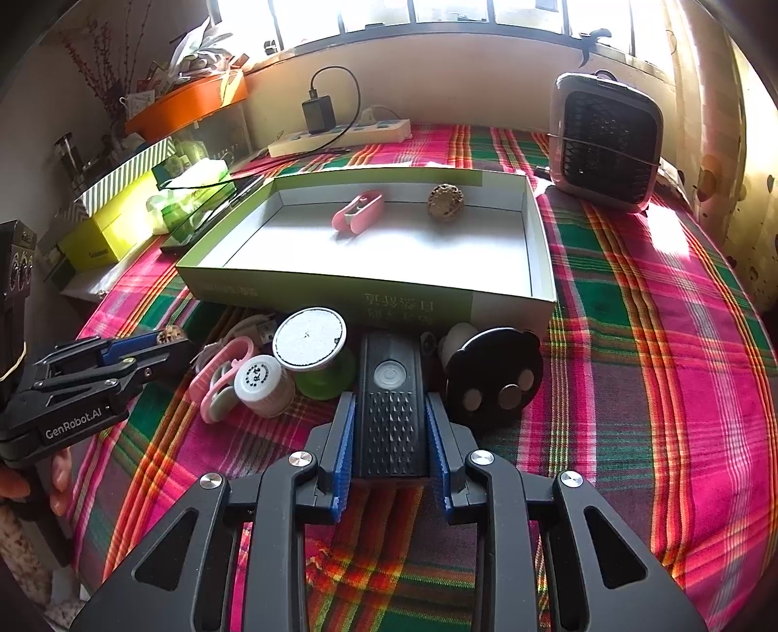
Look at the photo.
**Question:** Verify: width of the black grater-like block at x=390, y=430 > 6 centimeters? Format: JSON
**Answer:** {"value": false}

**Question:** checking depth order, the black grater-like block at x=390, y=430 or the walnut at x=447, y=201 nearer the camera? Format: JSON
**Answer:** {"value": "black grater-like block"}

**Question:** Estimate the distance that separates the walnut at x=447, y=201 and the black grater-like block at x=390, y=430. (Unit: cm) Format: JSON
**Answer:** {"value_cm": 17.0}

